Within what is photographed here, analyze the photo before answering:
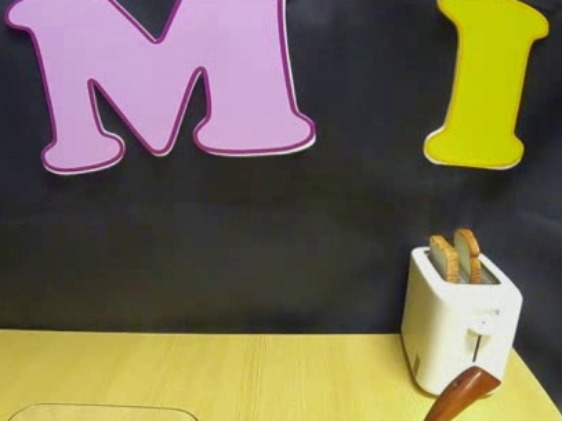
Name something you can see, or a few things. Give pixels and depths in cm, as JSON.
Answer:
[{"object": "table", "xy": [257, 385], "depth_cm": 56.3}]

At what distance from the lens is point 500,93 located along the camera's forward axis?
0.551 metres

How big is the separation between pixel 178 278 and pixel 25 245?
0.823ft

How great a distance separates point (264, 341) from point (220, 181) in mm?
310

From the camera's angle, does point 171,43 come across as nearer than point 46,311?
Yes

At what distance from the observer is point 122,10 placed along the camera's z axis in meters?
0.466

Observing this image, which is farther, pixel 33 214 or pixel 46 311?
pixel 46 311

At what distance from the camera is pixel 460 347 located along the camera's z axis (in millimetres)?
496

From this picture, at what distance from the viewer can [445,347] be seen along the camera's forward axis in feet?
1.655

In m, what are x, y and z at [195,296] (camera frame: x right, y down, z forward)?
(-0.133, 0.151, 0.669)

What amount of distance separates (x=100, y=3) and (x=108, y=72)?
106 millimetres

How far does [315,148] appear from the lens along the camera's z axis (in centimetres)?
57.6

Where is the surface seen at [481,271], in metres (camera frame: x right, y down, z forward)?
(0.300, 0.082, 0.607)

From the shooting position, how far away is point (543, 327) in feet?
2.132

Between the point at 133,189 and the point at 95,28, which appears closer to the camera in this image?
the point at 95,28

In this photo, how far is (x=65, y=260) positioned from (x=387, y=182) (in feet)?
1.628

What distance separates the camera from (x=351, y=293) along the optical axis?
0.686 metres

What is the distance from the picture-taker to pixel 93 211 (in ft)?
1.925
